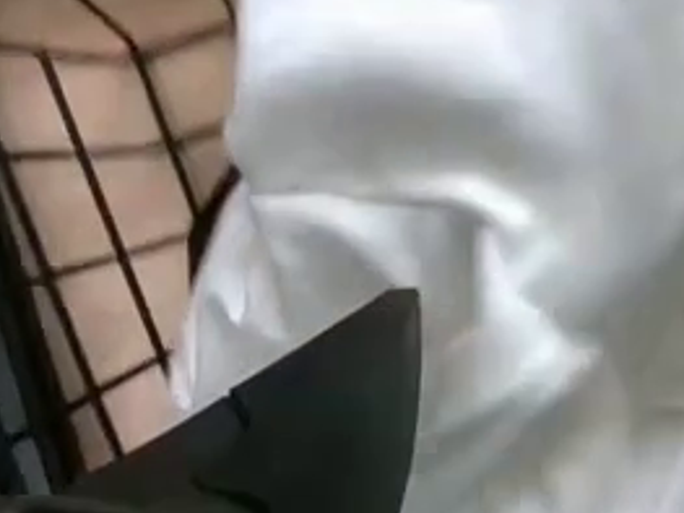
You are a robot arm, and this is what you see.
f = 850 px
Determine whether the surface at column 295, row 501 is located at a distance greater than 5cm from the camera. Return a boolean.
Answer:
True
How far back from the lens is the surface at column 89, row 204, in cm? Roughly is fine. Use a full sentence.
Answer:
The surface at column 89, row 204 lies at roughly 26cm from the camera.
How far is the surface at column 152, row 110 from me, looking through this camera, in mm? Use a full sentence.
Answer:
The camera sees the surface at column 152, row 110 at a depth of 254mm.
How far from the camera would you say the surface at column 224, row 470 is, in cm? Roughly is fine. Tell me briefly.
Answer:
The depth of the surface at column 224, row 470 is 7cm.
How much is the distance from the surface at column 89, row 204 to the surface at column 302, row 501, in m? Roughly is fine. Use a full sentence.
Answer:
The surface at column 89, row 204 and the surface at column 302, row 501 are 0.20m apart.
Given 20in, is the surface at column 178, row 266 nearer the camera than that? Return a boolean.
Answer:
True
